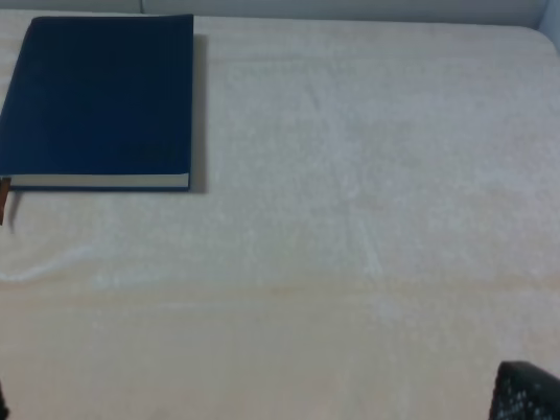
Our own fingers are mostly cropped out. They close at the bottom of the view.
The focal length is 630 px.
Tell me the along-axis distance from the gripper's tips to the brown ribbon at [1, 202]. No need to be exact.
Around 35 cm.
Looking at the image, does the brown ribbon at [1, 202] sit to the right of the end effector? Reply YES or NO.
NO.
